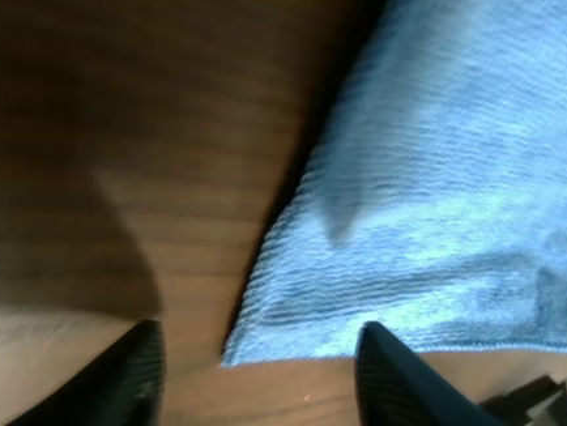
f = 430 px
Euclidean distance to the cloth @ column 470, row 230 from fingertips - 9.0 cm
